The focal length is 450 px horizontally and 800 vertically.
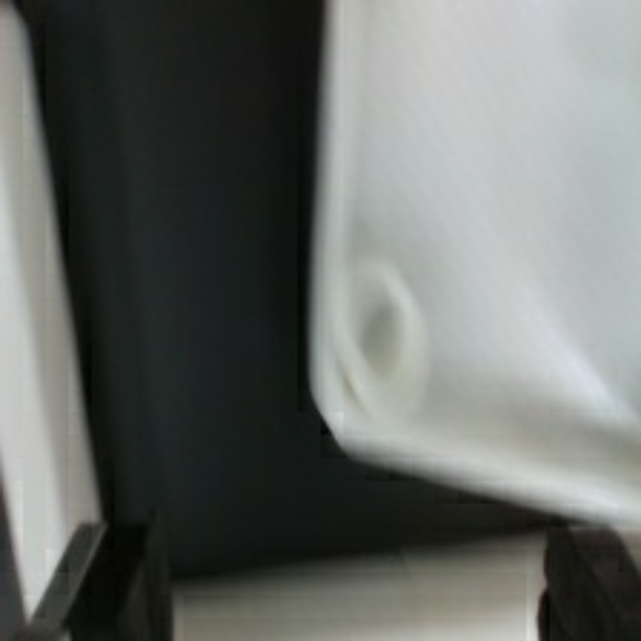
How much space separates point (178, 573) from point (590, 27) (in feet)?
0.831

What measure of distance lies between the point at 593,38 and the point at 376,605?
0.637 ft

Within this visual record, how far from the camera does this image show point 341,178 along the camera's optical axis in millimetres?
212

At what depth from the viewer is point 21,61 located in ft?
0.647

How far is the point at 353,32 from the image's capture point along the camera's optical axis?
201 millimetres

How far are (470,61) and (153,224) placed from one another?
15.2 cm

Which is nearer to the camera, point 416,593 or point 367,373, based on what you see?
point 367,373

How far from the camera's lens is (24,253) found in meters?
0.208

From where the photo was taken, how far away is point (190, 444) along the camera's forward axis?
233mm

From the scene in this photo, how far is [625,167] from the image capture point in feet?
0.710

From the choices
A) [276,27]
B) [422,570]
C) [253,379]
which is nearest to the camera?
[276,27]

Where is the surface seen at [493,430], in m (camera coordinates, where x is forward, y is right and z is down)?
(0.238, 0.088, 0.034)

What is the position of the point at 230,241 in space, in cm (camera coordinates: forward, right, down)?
(21.6, -4.5, -2.0)

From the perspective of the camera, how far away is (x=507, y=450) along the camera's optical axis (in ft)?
0.788

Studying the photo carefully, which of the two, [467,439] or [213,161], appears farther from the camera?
[467,439]

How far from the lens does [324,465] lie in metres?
0.238

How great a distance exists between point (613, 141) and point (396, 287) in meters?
0.109

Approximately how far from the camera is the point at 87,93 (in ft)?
0.662

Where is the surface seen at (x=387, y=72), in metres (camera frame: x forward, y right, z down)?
(0.205, 0.028, -0.062)

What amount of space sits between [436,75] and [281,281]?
90mm

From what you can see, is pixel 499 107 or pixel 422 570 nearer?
pixel 499 107

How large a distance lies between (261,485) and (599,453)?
0.179m

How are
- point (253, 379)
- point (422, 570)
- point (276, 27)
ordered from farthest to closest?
point (422, 570)
point (253, 379)
point (276, 27)
